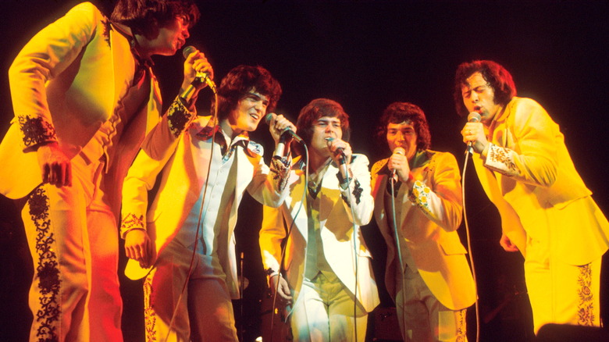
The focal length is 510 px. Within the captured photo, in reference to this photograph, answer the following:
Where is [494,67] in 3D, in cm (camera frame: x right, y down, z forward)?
(125, -68, 333)

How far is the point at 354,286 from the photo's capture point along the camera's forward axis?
9.39 ft

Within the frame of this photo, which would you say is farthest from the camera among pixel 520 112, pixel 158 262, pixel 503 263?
pixel 503 263

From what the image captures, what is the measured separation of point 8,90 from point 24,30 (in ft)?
1.16

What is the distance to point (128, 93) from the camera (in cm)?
258

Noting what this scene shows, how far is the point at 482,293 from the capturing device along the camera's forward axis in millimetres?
3754

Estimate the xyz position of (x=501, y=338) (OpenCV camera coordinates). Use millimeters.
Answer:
(1395, 1185, 3592)

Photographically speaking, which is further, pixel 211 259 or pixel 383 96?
pixel 383 96

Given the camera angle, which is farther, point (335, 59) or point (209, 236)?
point (335, 59)

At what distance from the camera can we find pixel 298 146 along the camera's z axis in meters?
3.32

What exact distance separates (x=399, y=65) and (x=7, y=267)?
301cm

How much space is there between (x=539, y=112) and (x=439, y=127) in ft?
3.21

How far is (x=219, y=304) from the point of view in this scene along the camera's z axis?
2588mm

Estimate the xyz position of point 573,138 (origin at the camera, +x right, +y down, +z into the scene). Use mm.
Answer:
(2026, -244, 3824)

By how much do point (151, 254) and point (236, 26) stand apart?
1.91 meters

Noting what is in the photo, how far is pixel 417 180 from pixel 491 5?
1876 mm

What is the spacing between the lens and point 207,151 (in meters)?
2.92

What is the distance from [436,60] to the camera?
4023 mm

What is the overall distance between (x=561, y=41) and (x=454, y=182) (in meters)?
1.68

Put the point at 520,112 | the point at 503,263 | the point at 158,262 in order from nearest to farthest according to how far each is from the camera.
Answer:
the point at 158,262
the point at 520,112
the point at 503,263

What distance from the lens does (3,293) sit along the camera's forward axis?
2502 mm

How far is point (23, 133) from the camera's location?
2041mm

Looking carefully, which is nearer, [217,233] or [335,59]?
[217,233]
